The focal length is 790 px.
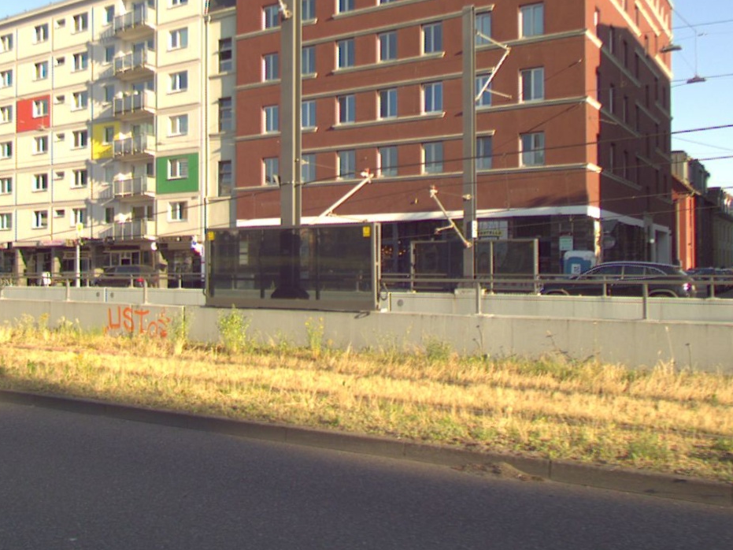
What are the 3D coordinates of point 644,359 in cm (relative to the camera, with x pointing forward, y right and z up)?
(959, 313, -93)

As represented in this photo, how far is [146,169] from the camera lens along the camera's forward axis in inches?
2072

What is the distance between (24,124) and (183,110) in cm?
1641

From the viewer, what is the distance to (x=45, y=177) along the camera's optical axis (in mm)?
56690

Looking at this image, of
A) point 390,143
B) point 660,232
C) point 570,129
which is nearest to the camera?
point 570,129

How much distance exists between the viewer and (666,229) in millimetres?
60393

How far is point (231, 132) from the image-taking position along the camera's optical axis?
48.6 metres

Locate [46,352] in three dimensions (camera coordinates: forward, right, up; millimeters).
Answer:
(11807, -5015, -1191)

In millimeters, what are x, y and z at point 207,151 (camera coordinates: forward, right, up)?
(49481, -10236, 7704)

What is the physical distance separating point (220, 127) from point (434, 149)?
14.9 metres

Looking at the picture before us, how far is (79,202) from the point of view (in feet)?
180

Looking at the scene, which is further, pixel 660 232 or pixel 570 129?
pixel 660 232

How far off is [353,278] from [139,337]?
3.75 meters

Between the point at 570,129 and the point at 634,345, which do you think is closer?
the point at 634,345

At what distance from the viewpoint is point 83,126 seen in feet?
179

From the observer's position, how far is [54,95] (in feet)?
184

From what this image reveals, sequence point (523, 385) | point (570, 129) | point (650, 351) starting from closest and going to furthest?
point (523, 385), point (650, 351), point (570, 129)

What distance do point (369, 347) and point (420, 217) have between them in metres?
31.8

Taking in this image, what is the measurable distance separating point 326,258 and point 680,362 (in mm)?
4714

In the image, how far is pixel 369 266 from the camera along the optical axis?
11173 millimetres

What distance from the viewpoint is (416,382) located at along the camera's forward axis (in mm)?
10486

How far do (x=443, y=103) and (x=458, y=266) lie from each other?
24.2 m

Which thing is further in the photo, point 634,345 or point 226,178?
point 226,178
